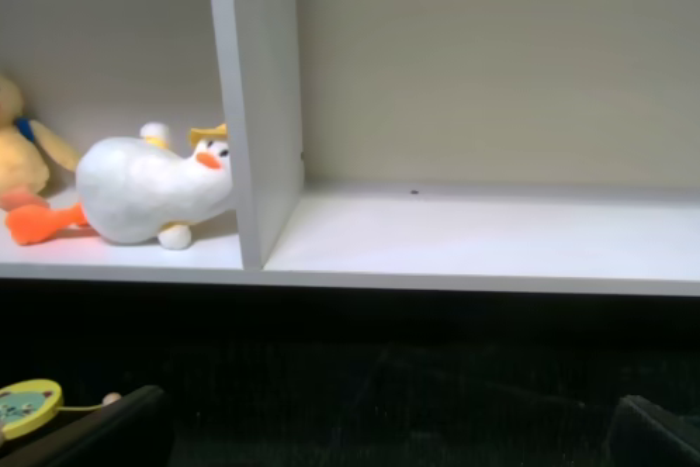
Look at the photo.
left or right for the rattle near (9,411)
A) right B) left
B
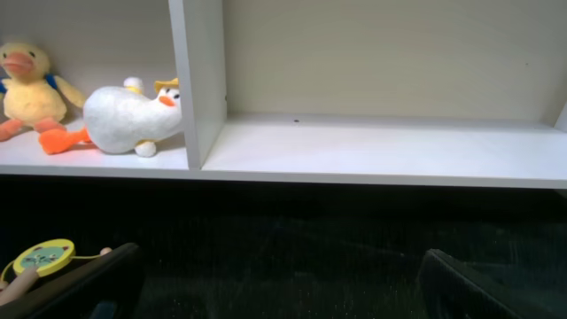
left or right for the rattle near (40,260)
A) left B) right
A
